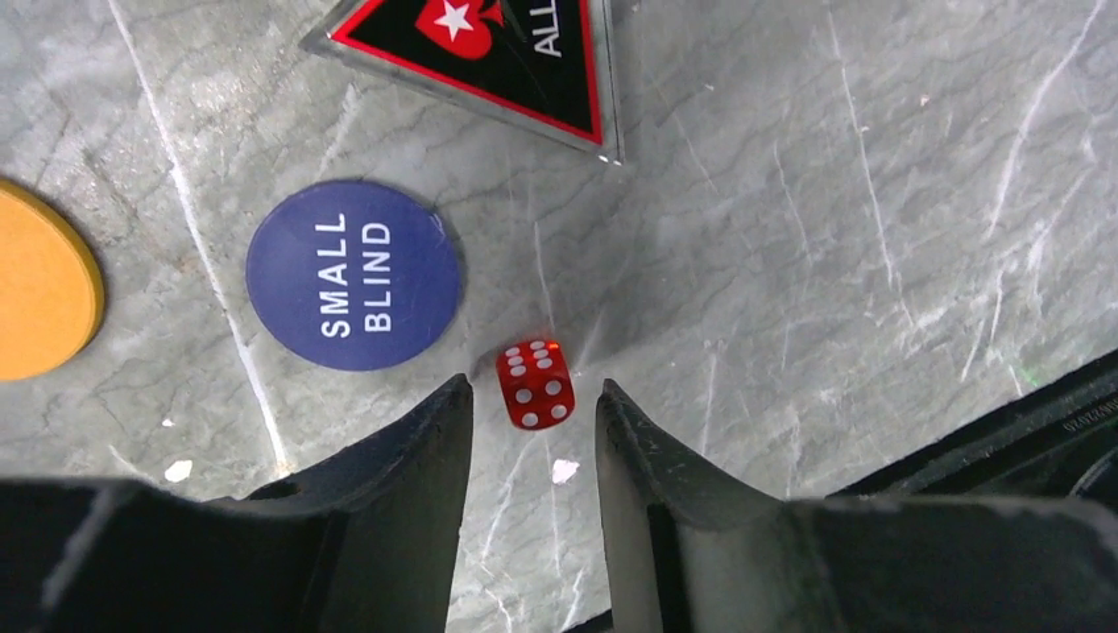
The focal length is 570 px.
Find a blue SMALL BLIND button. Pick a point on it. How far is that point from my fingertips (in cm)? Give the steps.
Where the fingertips would meet: pixel (534, 387), depth ~ 14.9 cm
Blue SMALL BLIND button: pixel (355, 276), depth ~ 13.3 cm
Forward = object depth - fingertip depth = 13.3 - 14.9 = -1.6 cm
Right of the fingertips ~ -4.1 cm
Down from the fingertips ~ -2.8 cm
Distance = sqrt(forward**2 + right**2 + down**2) = sqrt((-1.6)**2 + (-4.1)**2 + (-2.8)**2) = 5.2 cm
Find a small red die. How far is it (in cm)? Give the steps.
Position in the image: (537, 384)
Edges: (525, 342), (546, 427)
Apparent span = sqrt((546 - 525)**2 + (427 - 342)**2) = 88 px
True span ~ 2.3 cm
Distance = focal length * true span / apparent span = 570 * 2.3 / 88 = 14.9 cm
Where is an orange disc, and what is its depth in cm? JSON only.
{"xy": [40, 284], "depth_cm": 11.9}
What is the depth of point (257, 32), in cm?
11.0
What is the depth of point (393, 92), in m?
0.121
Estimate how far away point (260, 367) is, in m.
0.141
